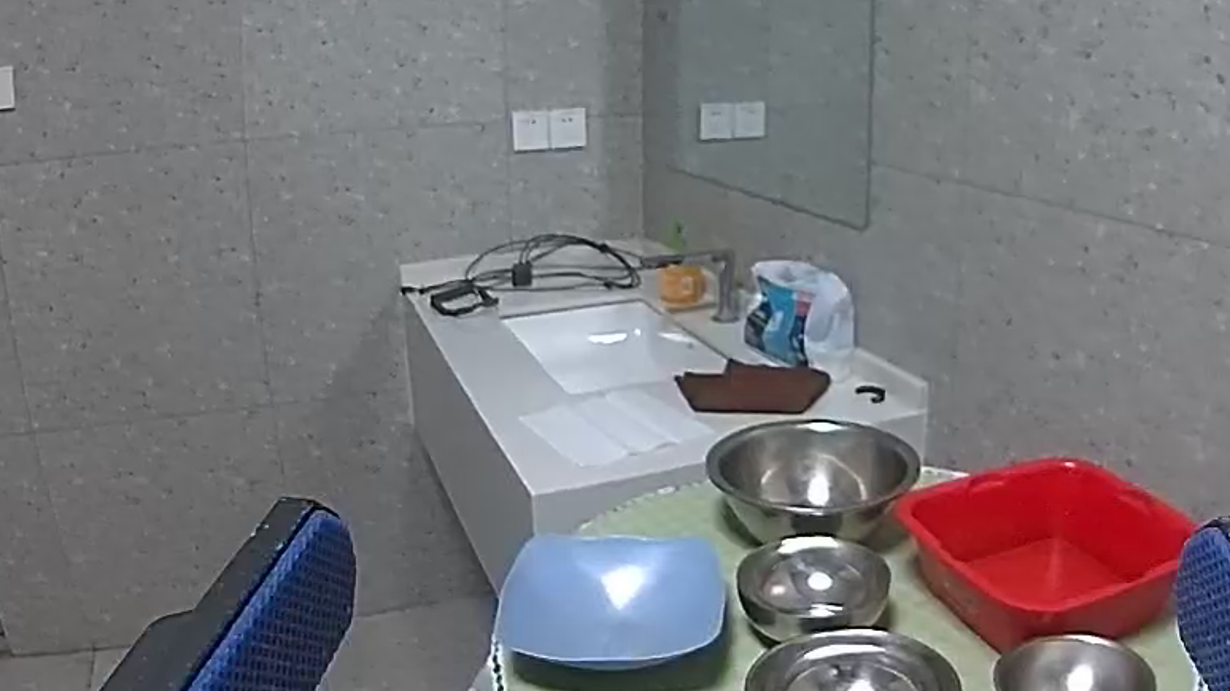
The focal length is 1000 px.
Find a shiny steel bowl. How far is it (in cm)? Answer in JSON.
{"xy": [789, 472], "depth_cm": 114.7}
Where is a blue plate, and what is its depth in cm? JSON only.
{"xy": [595, 602], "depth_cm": 84.6}
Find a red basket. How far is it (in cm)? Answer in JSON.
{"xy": [1027, 552], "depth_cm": 107.0}
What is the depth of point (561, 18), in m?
2.35
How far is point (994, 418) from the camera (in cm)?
143.0
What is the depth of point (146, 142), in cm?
190.9
